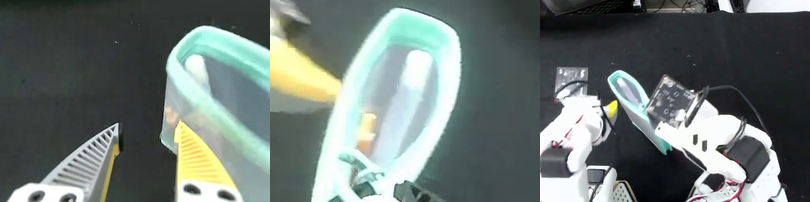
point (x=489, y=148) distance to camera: 419 mm
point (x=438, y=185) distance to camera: 385 mm
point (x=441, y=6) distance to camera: 496 mm
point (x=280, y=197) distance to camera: 343 mm
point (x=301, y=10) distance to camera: 440 mm
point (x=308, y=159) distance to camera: 365 mm
